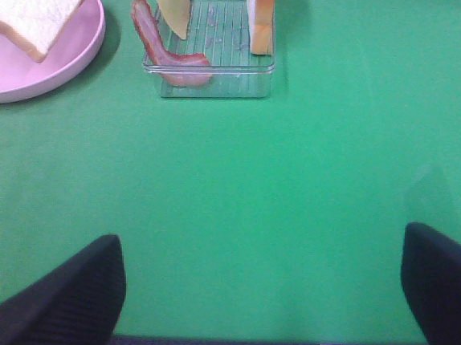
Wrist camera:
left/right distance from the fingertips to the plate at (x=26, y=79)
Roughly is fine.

left 25 cm

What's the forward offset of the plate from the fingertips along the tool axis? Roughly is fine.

35 cm

